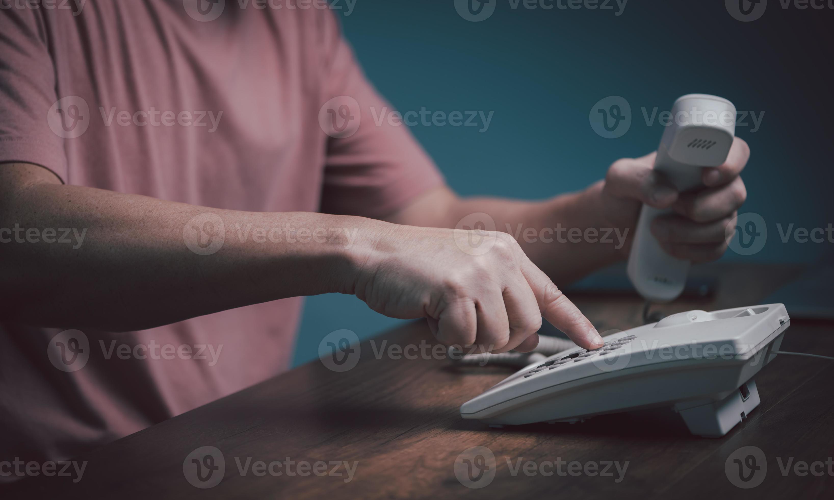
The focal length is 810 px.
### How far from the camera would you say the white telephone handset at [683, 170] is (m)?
Approximately 0.758 metres

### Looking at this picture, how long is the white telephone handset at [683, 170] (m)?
Approximately 0.190 metres

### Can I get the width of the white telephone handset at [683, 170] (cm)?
Approximately 4.4 centimetres

